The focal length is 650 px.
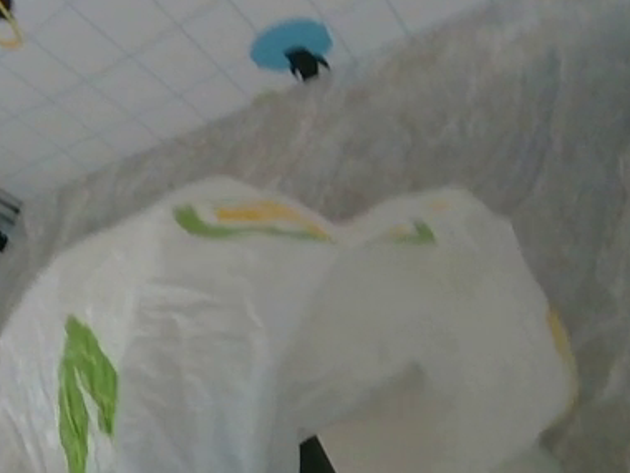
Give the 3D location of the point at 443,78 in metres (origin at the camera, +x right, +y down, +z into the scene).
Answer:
(0.102, -0.126, 0.522)

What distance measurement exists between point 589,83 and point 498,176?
0.275ft

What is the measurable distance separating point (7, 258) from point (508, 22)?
0.707 m

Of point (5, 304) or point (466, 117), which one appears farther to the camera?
point (5, 304)

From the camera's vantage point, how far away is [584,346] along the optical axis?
36.3 cm

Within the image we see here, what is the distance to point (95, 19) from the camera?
622mm

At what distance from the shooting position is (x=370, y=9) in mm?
580

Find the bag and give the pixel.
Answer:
[247,359]

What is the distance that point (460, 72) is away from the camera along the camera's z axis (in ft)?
1.688

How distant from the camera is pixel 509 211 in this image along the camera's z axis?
0.429 m

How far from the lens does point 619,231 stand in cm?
38.1

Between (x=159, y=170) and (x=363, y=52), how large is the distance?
265 millimetres

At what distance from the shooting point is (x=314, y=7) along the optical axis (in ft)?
1.916

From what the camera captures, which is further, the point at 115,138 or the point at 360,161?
the point at 115,138

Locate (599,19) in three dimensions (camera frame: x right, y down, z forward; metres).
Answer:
(0.196, -0.151, 0.457)

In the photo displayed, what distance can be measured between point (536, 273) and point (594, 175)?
0.070 meters

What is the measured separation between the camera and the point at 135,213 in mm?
711

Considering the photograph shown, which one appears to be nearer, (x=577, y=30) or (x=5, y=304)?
(x=577, y=30)
